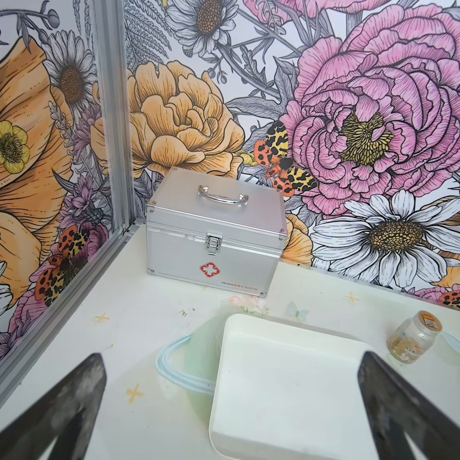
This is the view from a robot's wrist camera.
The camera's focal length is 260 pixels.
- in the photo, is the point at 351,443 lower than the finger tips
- Yes.
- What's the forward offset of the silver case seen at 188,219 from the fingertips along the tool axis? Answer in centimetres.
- ~34.4 centimetres.
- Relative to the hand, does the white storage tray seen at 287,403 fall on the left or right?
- Right.
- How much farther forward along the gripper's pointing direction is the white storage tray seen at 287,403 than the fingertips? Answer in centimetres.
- ~17.2 centimetres.
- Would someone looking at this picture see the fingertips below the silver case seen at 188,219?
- Yes.
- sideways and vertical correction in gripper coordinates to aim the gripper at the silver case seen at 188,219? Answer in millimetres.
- 84 millimetres left / 111 millimetres down.
